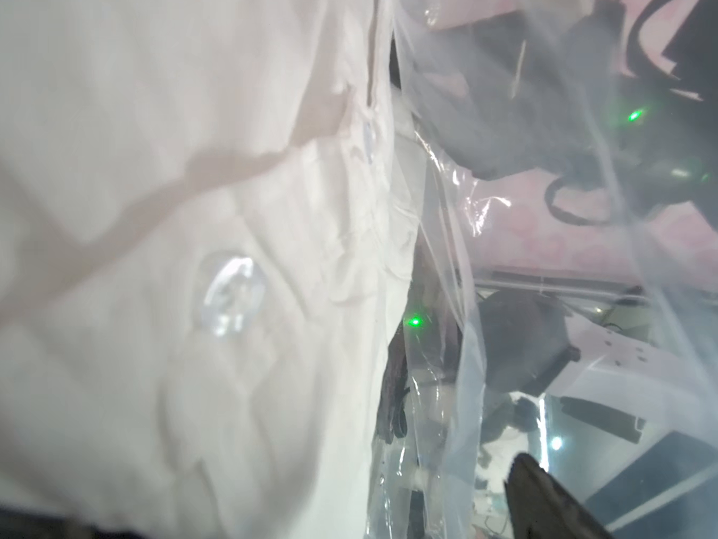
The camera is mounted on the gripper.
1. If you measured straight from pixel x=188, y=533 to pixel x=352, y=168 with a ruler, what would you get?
9 cm
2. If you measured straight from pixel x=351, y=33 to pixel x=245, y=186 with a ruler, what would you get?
7 cm
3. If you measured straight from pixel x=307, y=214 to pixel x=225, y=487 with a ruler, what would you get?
5 cm
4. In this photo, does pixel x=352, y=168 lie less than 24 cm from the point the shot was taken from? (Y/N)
Y
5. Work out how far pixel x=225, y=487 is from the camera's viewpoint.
7 cm
